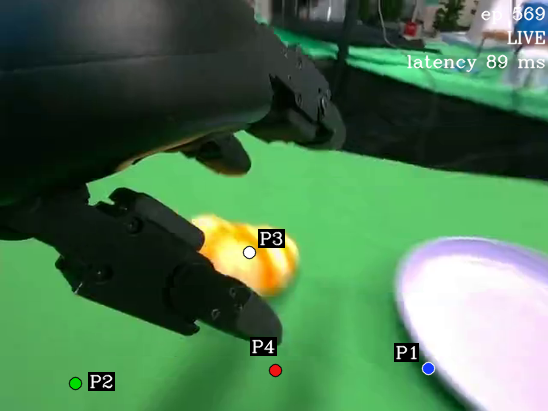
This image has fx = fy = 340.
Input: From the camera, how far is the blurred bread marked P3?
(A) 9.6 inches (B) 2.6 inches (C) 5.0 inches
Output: A
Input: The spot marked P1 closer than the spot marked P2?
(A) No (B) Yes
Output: A
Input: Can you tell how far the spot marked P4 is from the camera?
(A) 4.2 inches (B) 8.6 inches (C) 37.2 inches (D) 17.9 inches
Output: B
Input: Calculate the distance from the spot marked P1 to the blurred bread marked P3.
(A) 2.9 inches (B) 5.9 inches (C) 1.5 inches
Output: B
